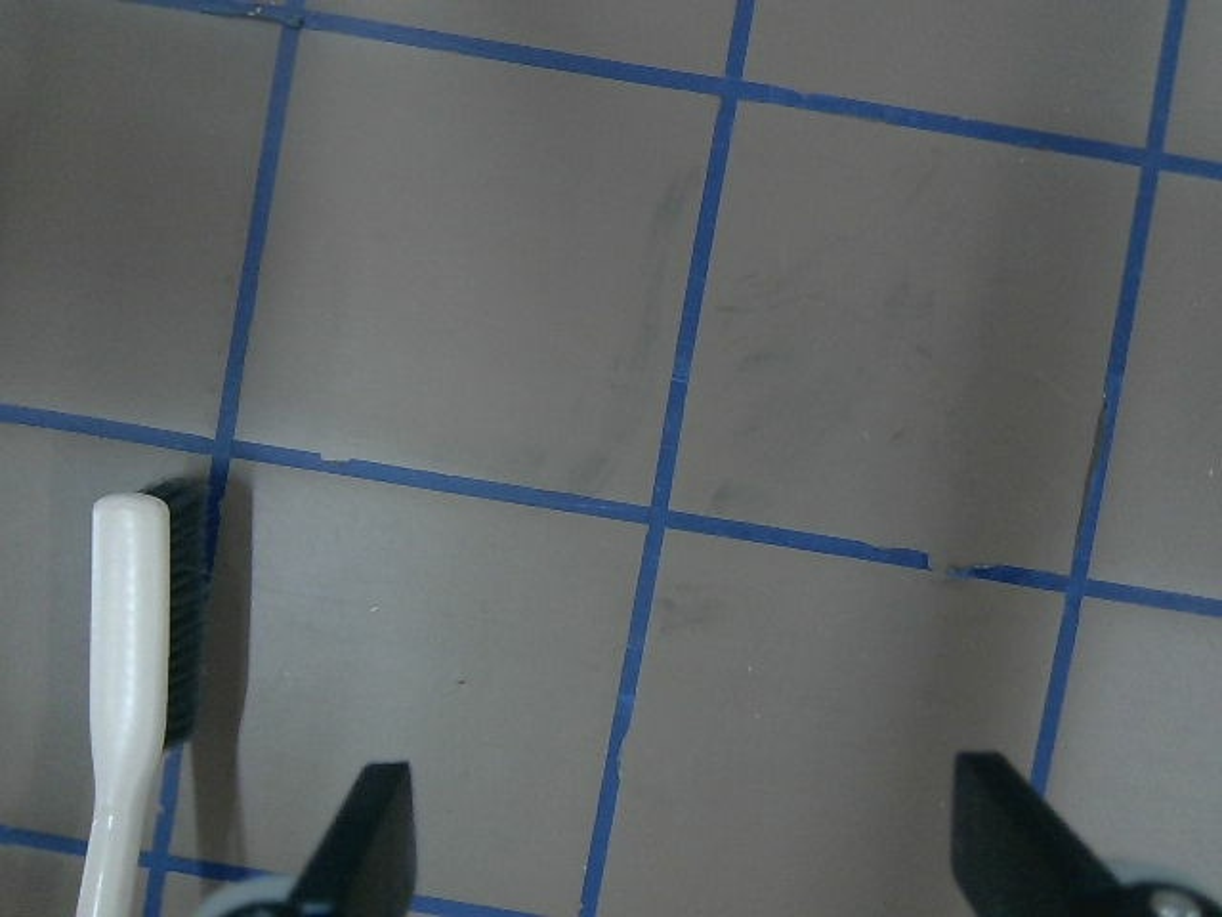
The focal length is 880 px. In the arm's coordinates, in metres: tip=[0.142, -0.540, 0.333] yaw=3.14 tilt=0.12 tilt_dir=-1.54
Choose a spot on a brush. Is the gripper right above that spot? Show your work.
Brush: pixel (149, 533)
Going straight down, the gripper lands at: (642, 575)
Error right in the picture ≈ -0.243 m
Error up in the picture ≈ 0.032 m
Picture right, in the arm's axes = (cos(yaw), sin(yaw)) = (cos(3.14), sin(3.14)) = (-1.000, 0.002)
Picture up, in the arm's axes = (-sin(yaw), cos(yaw)) = (-0.002, -1.000)
Move = error right * picture right + error up * picture up = -0.243 * (-1.000, 0.002) + 0.032 * (-0.002, -1.000) = (0.243, -0.032) m
Target = tip + move = (0.142, -0.540) + (0.243, -0.032) = (0.385, -0.572) m
Distance to move = sqrt(0.243^2 + (-0.032)^2) = 0.245 m
Lined up (within 0.02 m)? 0.245 >= 0.02, so no
